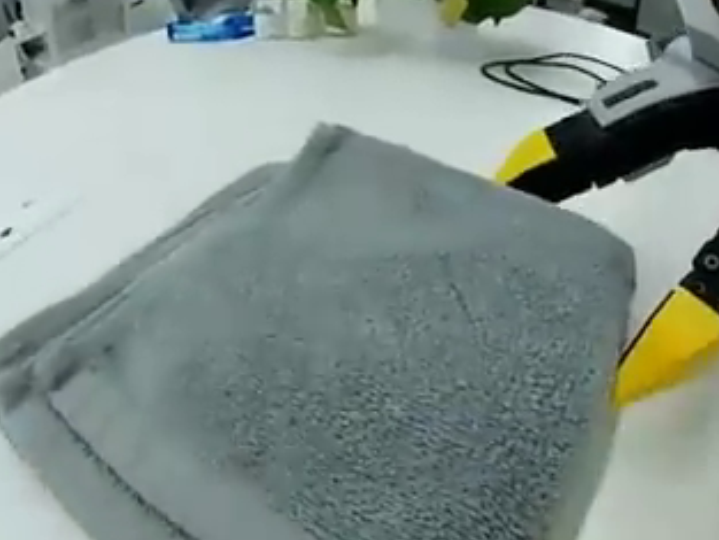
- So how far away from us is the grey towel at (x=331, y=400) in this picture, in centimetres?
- It's 11.3 cm away.
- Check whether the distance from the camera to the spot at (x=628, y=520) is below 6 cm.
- no
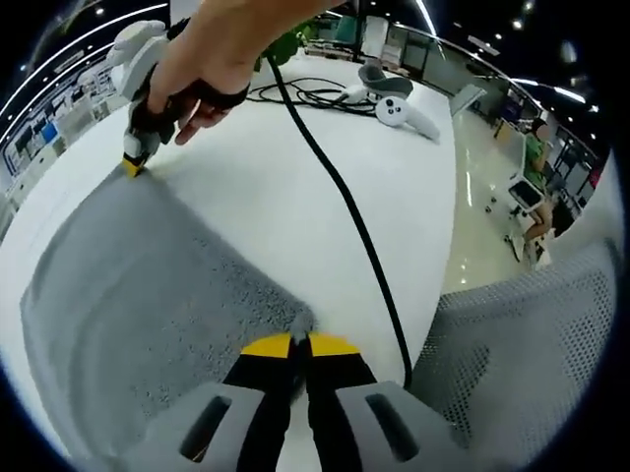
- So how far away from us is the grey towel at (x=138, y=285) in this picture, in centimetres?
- It's 12.4 cm away.
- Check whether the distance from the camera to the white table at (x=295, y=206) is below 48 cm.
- yes
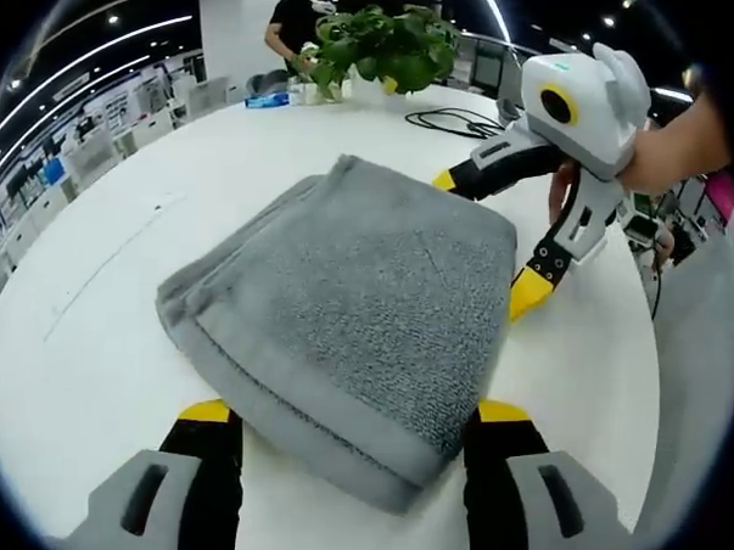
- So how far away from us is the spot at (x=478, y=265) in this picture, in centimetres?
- It's 13.6 cm away.
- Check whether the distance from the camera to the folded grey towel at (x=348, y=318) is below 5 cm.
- no
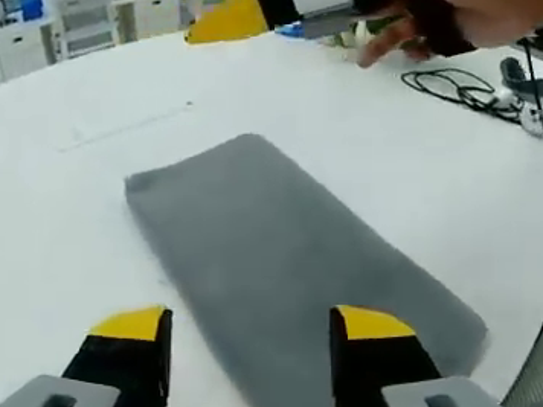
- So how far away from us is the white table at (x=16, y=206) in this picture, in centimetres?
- It's 32.5 cm away.
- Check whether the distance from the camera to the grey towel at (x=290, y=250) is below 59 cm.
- yes
